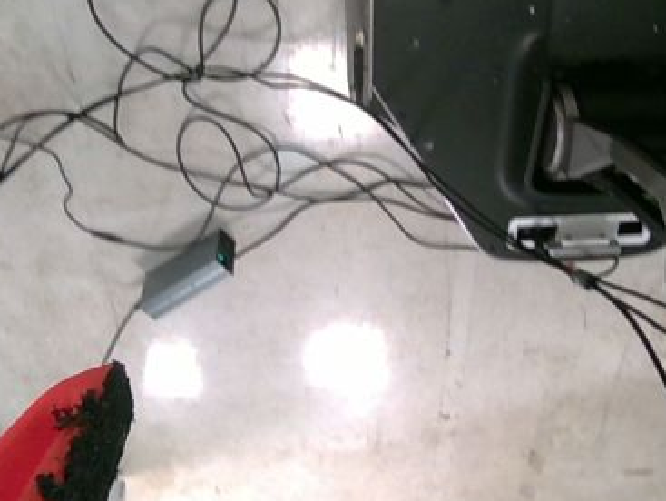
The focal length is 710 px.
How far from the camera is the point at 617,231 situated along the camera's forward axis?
100.5 cm

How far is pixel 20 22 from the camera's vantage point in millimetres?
1094

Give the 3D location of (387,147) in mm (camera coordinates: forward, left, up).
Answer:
(1287, -99, 188)

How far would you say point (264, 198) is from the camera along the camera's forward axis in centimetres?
134.8

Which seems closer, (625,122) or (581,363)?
(625,122)

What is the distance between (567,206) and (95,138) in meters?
0.801

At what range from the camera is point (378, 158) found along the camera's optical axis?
1.302 meters

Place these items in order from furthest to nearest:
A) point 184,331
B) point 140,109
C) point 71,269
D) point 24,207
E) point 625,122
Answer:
point 184,331 → point 71,269 → point 24,207 → point 140,109 → point 625,122

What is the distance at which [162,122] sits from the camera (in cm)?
122.6

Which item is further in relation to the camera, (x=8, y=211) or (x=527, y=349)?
(x=527, y=349)

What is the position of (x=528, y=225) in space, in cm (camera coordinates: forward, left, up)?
(100.4, -28.0, 3.5)

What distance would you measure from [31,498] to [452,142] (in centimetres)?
88.9

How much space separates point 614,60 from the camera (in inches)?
34.89

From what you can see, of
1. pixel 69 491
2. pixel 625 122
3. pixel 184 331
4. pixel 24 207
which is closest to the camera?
pixel 69 491

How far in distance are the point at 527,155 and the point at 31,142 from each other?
2.779 ft

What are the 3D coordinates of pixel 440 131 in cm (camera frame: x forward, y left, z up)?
(91.7, -14.0, 15.6)

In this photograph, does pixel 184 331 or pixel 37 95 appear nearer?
pixel 37 95

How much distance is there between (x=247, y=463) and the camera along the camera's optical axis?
1.957 metres

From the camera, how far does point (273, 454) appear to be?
1.934 m

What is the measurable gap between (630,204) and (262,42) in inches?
25.50

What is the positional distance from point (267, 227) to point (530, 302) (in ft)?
2.034

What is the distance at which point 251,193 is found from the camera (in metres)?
1.336

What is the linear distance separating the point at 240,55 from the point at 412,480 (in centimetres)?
139.1
